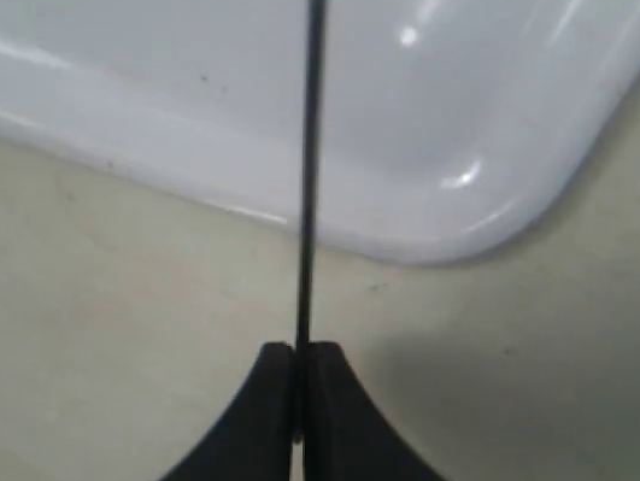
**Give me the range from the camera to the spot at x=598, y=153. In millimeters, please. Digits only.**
120

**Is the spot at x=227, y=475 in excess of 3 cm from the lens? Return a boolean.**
true

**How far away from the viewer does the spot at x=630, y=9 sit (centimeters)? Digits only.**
10.7

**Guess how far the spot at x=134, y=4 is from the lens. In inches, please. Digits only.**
4.4

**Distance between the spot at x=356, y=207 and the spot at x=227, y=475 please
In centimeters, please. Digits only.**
6.6

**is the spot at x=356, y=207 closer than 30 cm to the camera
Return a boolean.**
true

